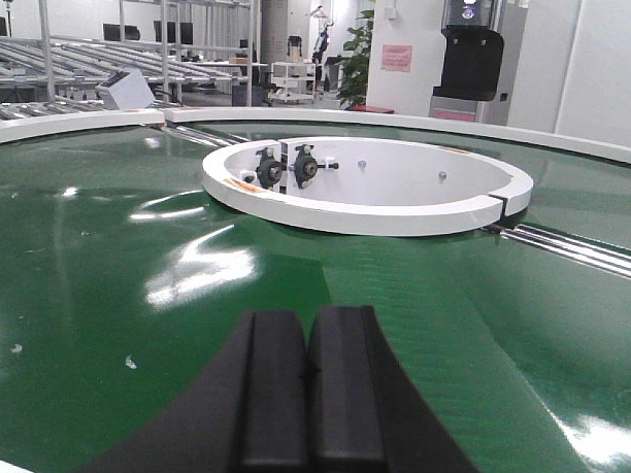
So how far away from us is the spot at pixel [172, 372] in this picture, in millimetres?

390

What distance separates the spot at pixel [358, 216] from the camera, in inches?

27

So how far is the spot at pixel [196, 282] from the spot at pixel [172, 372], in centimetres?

15

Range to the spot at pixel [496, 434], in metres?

0.36

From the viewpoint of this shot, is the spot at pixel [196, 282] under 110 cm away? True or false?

true

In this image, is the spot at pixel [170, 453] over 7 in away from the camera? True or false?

false

